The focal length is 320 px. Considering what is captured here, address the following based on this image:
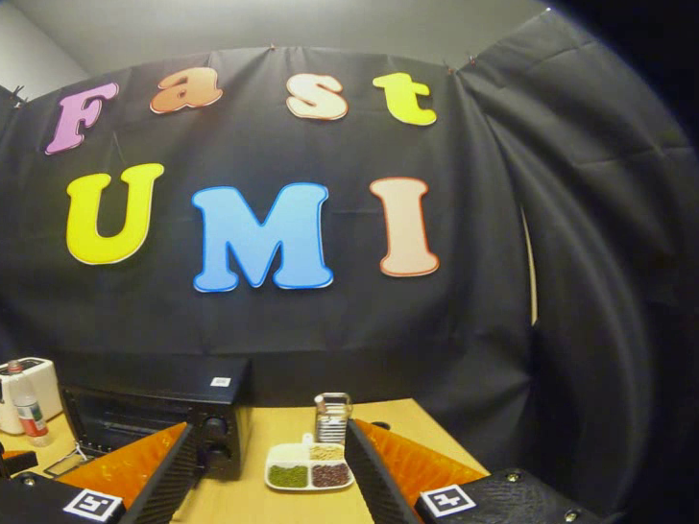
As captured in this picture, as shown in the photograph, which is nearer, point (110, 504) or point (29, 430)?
point (110, 504)

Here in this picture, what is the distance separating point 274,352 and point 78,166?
91.1 centimetres

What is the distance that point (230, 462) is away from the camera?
1.198 ft

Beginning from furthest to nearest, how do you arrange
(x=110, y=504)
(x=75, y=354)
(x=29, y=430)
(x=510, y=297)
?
(x=510, y=297) > (x=75, y=354) > (x=29, y=430) > (x=110, y=504)

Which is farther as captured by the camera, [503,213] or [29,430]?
[503,213]

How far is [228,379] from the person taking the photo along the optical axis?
0.46 m

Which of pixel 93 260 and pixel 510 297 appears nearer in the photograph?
pixel 93 260

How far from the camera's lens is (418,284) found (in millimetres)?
836

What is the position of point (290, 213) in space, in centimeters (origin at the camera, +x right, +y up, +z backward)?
(-14.5, 14.2, -77.0)

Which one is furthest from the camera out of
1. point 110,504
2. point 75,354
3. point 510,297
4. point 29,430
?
point 510,297

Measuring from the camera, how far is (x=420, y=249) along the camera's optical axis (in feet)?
2.79

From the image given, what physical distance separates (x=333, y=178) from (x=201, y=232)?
0.39 metres

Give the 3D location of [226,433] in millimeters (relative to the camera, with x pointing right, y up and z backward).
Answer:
(-170, -290, -365)

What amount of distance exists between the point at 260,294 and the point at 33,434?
666 millimetres

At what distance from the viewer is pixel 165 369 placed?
468mm

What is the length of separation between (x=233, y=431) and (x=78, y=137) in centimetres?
113.1

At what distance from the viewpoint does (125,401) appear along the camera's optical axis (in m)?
0.33

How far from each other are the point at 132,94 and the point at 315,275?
974 mm

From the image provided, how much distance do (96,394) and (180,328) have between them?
14.17 inches

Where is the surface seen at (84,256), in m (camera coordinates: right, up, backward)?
(-0.728, 0.044, -0.628)

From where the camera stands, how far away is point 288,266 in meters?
0.75

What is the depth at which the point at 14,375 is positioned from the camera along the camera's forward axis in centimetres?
27.9

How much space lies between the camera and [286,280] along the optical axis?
0.74 metres
